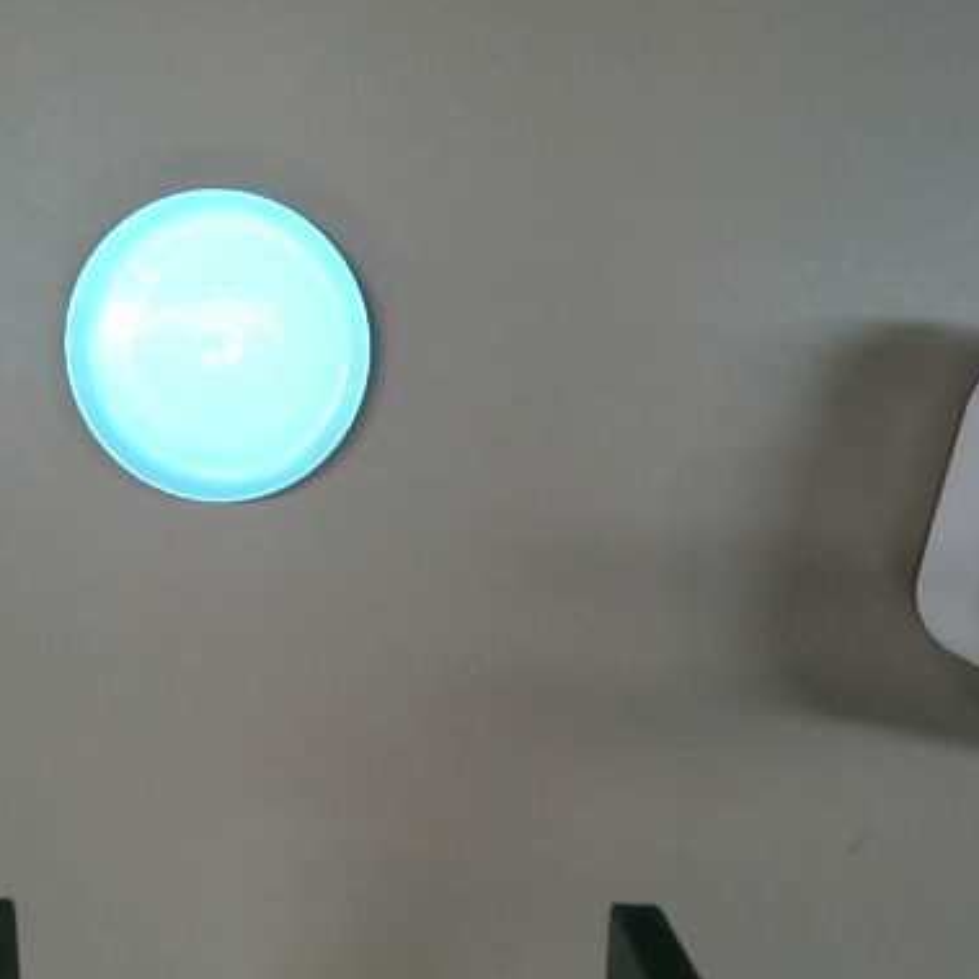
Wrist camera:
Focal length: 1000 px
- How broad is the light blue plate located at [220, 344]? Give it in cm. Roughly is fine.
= 18
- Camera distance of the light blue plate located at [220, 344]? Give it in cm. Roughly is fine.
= 61
